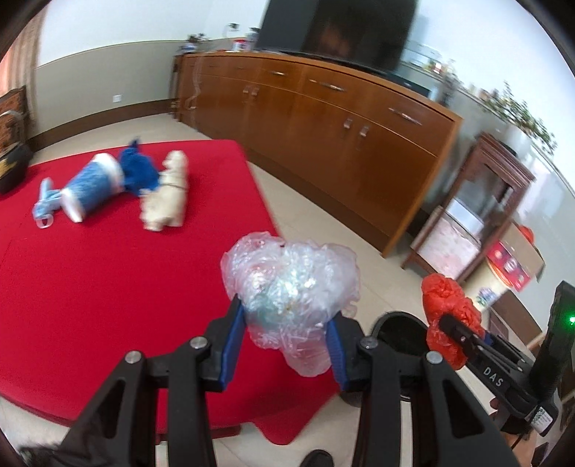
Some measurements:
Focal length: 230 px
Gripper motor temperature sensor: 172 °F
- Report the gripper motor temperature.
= 172 °F
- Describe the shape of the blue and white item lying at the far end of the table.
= It is shaped like a cylinder.
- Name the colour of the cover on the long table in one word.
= Red
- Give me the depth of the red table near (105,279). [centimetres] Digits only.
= 16.8
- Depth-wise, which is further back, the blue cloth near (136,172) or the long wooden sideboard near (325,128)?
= long wooden sideboard
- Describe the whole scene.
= A room with a pale floor has a long table under a plain cover, with a few crumpled and rolled items at its far end. A long wooden cabinet runs along the wall behind it, and a wooden stand and a round dark container are on the right. In the foreground, a gripper holds a crumpled, translucent white item.
